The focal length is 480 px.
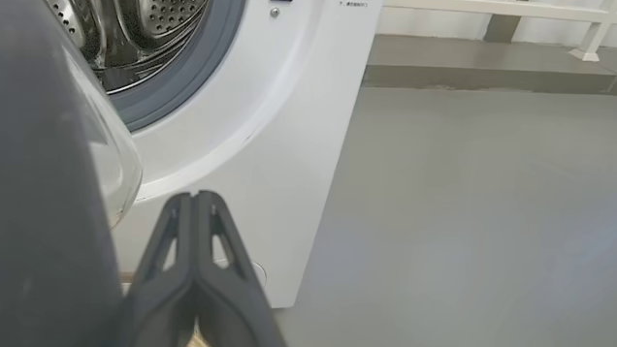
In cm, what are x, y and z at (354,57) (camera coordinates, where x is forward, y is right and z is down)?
(44.9, 4.2, -10.5)

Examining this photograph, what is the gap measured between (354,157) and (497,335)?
0.42 m

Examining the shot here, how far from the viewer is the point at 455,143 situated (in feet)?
3.86

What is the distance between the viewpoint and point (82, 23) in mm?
647

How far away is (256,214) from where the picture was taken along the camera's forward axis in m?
0.54

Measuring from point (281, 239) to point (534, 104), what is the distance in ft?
3.61

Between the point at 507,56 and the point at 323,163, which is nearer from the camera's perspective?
the point at 323,163

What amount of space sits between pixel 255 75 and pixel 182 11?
0.31m

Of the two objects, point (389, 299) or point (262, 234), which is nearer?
point (262, 234)

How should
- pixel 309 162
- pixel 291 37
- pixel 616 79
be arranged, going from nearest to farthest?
pixel 291 37 < pixel 309 162 < pixel 616 79

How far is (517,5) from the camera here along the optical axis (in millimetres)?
1470

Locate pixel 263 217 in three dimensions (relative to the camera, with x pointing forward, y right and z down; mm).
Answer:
(544, -51, 50)

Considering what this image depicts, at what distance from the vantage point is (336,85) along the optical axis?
0.46 m

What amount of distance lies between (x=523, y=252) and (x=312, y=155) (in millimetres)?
548

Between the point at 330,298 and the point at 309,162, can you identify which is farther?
the point at 330,298

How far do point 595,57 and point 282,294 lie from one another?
138.3 cm

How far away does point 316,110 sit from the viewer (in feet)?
1.55

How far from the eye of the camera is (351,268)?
78.3cm

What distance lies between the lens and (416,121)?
1236 millimetres

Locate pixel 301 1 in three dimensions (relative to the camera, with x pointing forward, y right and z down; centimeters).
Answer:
(41.1, -0.5, -14.8)

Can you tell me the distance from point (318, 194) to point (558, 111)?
109.5cm

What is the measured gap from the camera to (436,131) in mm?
1209

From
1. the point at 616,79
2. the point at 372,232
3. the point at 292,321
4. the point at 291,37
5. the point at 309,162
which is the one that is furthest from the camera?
the point at 616,79
